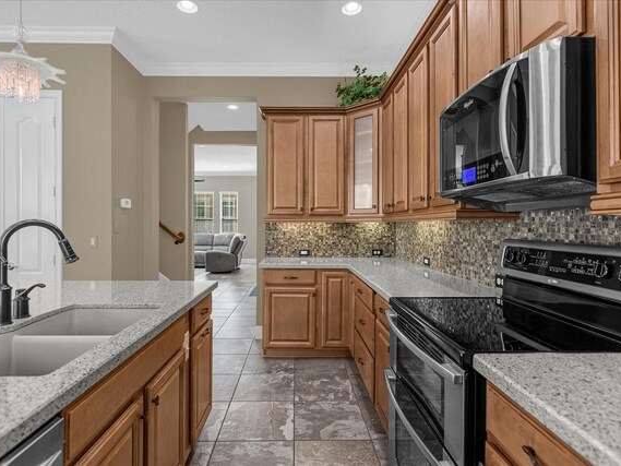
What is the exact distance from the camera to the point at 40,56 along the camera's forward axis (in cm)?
334

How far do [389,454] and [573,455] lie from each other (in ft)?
4.58

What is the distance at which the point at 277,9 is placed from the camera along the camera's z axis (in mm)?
2950

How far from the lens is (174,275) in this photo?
215 inches

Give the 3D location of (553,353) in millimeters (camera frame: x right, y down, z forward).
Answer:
(639, 316, 972)

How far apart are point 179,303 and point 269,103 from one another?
2.91 m

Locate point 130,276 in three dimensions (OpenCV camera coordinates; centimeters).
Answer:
(-189, 46, 377)

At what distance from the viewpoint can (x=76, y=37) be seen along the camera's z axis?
3291mm

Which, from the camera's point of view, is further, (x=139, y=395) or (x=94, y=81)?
(x=94, y=81)

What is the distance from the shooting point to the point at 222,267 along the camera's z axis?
941 centimetres

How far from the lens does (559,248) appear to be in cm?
144

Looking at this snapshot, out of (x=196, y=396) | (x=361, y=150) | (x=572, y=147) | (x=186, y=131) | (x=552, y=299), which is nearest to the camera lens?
(x=572, y=147)

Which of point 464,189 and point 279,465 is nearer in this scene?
point 464,189

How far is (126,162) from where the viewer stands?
363cm

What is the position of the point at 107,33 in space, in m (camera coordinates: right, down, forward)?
(-1.85, -1.82, 3.26)

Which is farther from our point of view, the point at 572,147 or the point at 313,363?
the point at 313,363

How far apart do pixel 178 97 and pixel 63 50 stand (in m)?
1.08

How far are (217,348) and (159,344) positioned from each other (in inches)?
98.5

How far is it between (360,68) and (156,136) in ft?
7.82

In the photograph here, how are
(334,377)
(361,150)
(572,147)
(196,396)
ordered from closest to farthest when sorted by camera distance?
(572,147) < (196,396) < (334,377) < (361,150)

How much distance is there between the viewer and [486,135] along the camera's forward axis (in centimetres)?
145

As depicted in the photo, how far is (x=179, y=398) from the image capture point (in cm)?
163

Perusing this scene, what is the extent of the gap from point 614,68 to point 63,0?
3.65 meters
